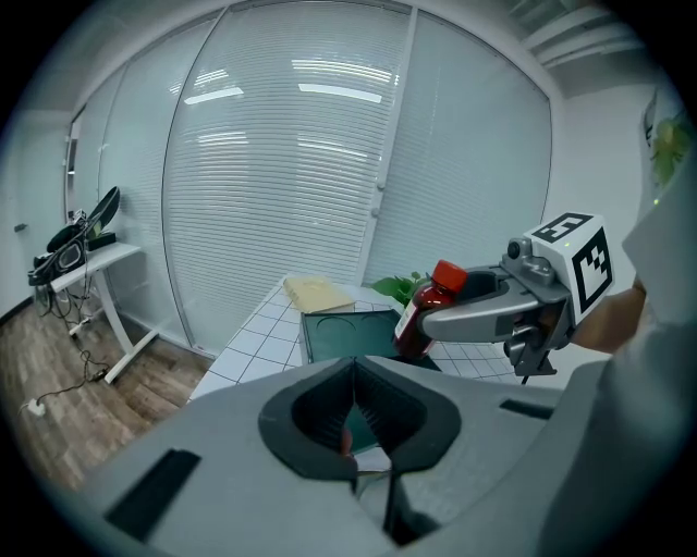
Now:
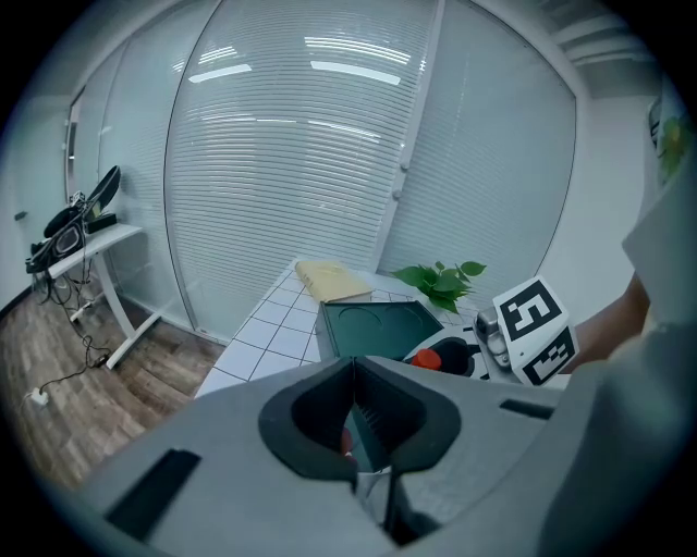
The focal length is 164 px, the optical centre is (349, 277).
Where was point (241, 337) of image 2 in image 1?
[232, 346]
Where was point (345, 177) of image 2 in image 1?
[330, 194]
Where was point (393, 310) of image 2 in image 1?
[370, 318]
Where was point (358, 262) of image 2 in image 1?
[344, 277]
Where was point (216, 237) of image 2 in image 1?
[210, 256]
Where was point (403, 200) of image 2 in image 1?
[382, 216]
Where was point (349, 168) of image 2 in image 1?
[333, 185]
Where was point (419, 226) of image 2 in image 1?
[400, 240]
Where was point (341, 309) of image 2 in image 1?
[320, 319]
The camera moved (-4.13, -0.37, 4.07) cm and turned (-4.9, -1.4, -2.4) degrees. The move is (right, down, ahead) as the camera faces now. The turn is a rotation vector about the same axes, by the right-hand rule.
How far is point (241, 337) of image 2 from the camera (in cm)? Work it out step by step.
In image 1: (232, 346)
Lens distortion: too large to triangulate
Depth by eye ≈ 27.0 cm
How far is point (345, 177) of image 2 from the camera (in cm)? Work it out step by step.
In image 1: (330, 194)
Lens distortion: too large to triangulate
Depth by eye ≈ 55.6 cm
